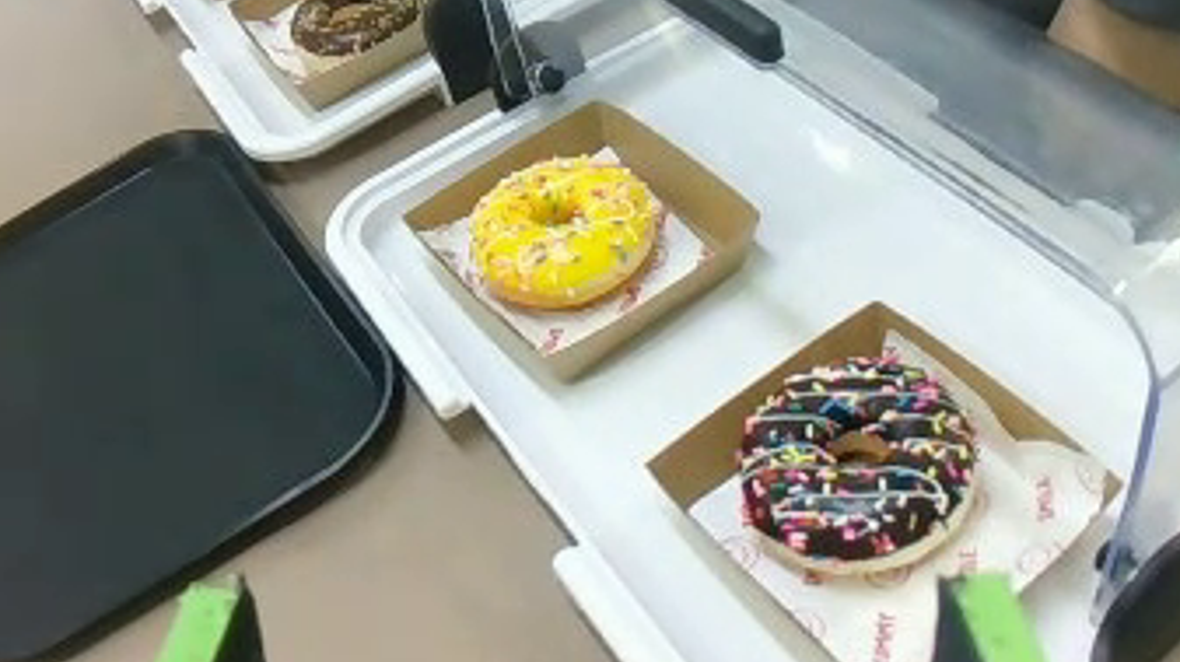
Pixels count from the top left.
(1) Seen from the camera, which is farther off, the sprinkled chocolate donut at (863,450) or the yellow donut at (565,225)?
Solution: The farther one is the yellow donut.
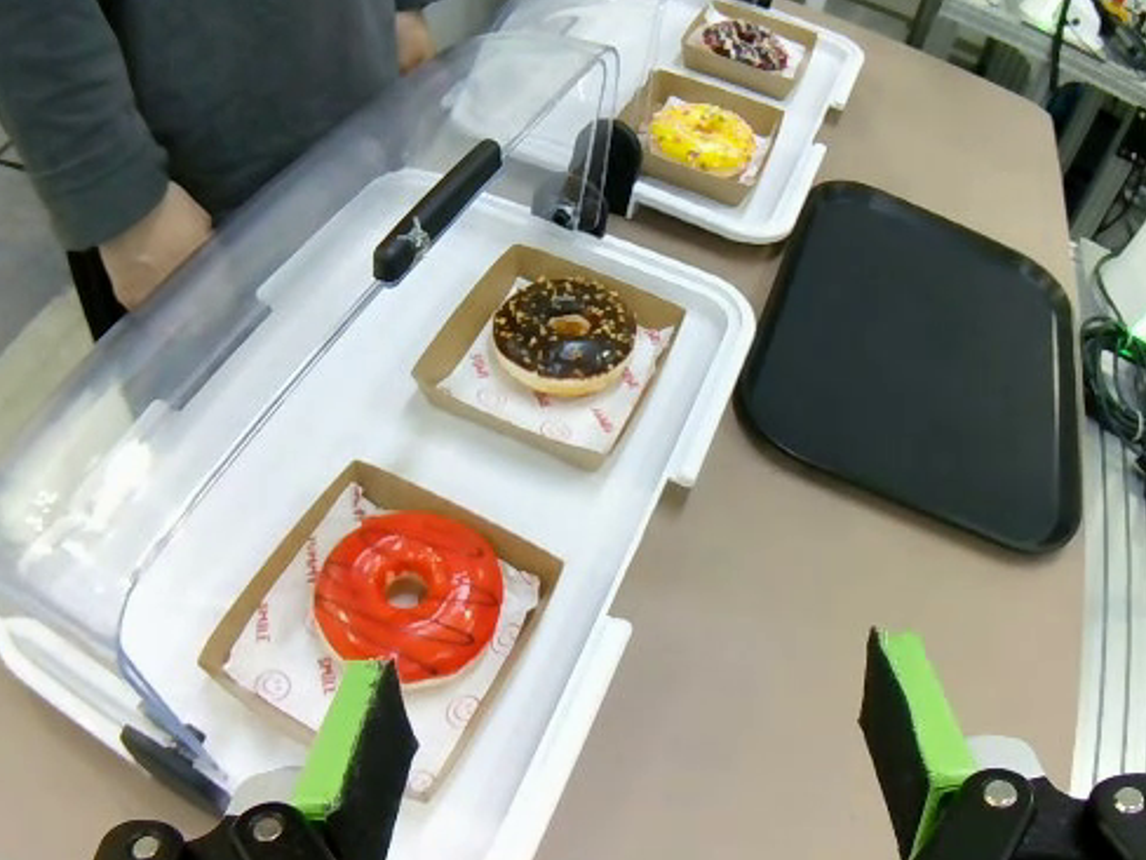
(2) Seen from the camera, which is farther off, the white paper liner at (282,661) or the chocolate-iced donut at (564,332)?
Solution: The farther one is the chocolate-iced donut.
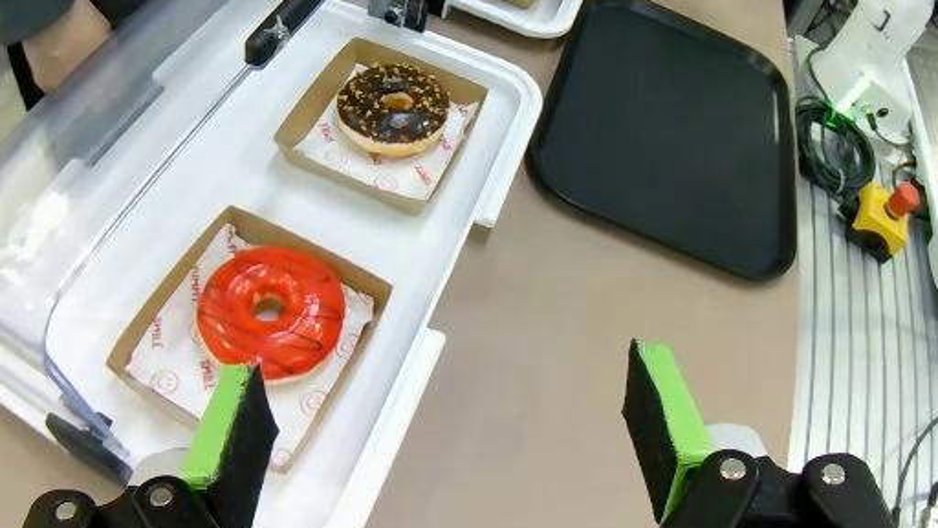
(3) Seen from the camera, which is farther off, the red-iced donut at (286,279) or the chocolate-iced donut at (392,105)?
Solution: The farther one is the chocolate-iced donut.
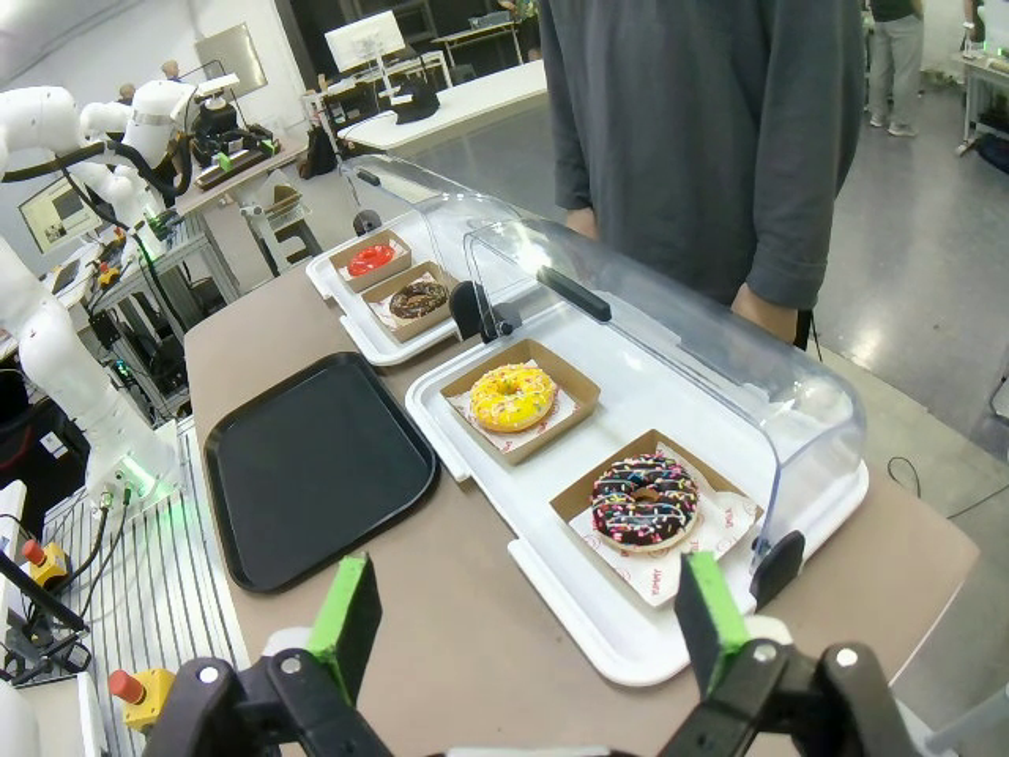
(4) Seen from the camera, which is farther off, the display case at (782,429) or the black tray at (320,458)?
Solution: The farther one is the black tray.
